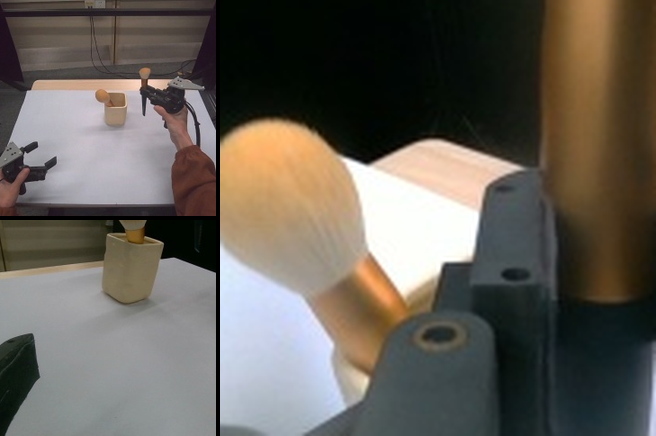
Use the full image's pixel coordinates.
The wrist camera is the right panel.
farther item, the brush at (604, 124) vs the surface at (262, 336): surface at (262, 336)
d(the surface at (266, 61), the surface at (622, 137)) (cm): 104.9
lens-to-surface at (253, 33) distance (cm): 104.5
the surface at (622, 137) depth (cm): 7.6
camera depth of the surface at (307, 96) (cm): 111.6
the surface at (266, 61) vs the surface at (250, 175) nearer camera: surface at (250, 175)
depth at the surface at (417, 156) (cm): 65.4
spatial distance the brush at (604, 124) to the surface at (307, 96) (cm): 107.9
